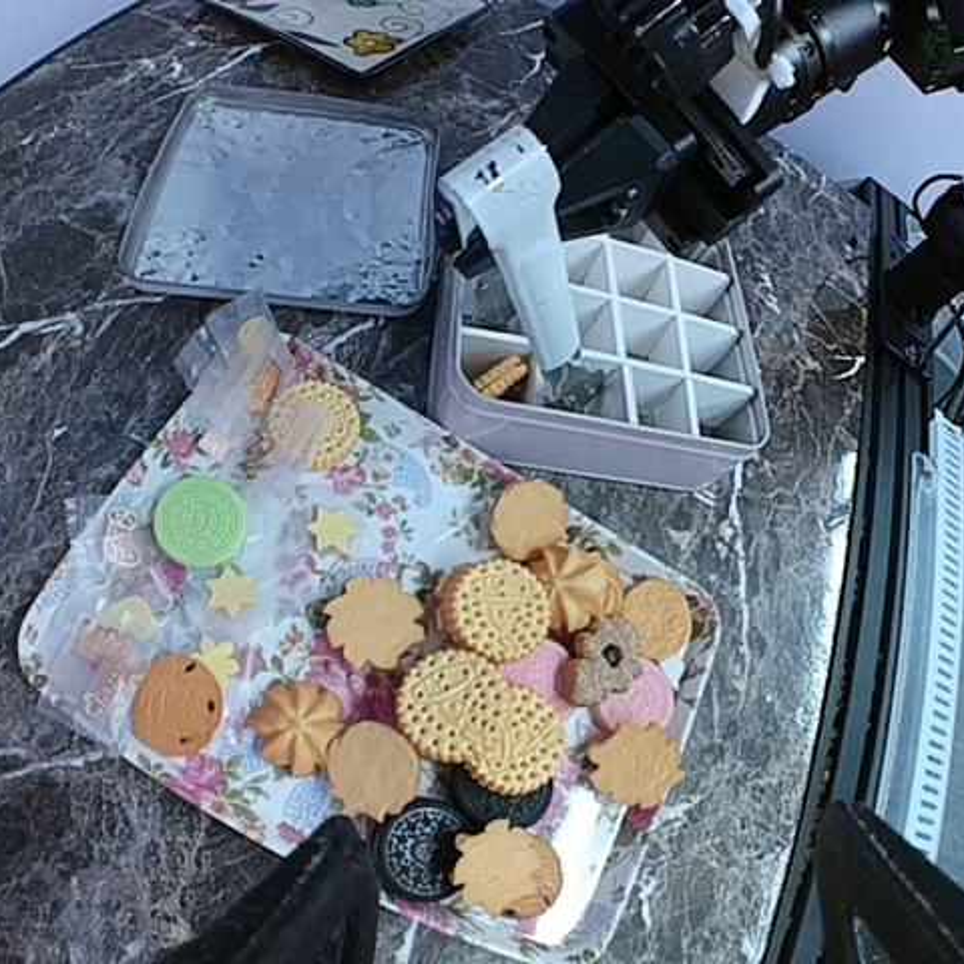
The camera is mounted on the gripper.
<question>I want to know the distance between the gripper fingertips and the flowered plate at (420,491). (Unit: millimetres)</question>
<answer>266 millimetres, roughly.</answer>
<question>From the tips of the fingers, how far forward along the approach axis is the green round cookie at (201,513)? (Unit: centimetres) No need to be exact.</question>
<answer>19 centimetres from the fingertips.</answer>
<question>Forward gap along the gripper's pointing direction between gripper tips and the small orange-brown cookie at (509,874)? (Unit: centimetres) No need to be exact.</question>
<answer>About 11 centimetres, forward only.</answer>
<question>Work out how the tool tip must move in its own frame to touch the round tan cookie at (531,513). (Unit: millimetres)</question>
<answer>The TCP reaches the round tan cookie at (531,513) after a tool-frame translation of 30 millimetres left, 63 millimetres down and 241 millimetres forward.</answer>
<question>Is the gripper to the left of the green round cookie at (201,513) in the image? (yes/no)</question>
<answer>No.</answer>
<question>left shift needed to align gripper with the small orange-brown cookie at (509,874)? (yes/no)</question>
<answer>Yes.</answer>
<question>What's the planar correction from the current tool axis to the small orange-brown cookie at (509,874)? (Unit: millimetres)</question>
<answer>Shift 34 millimetres left and 168 millimetres down.</answer>
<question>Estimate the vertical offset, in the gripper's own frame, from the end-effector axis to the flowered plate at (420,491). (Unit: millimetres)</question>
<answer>For the arm to point straight at the flowered plate at (420,491), its up/down shift in the gripper's own frame is 54 millimetres down.</answer>
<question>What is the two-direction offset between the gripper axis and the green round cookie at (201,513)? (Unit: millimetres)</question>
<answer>Move the gripper 177 millimetres left and 38 millimetres down.</answer>
